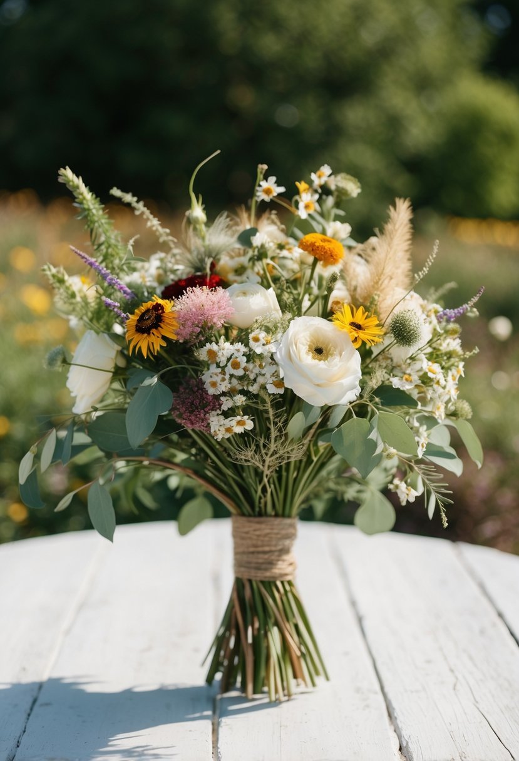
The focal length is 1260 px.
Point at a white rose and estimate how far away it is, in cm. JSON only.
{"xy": [318, 362], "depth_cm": 94.5}
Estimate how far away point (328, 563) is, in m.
1.444
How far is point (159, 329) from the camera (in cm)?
96.6
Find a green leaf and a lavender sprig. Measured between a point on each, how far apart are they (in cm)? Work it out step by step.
Green leaf: pixel (146, 410), depth ≈ 96.7 cm
Lavender sprig: pixel (105, 274), depth ≈ 102.2 cm
Offset across the image ≈ 11.6 cm
Depth offset = 102.2 - 96.7 = 5.5 cm
Total distance = √(offset across the image² + depth offset²) = √(11.6² + 5.5²) = 12.8 cm
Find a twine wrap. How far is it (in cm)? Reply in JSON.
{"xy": [264, 548], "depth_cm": 109.0}
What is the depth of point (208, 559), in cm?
145.8
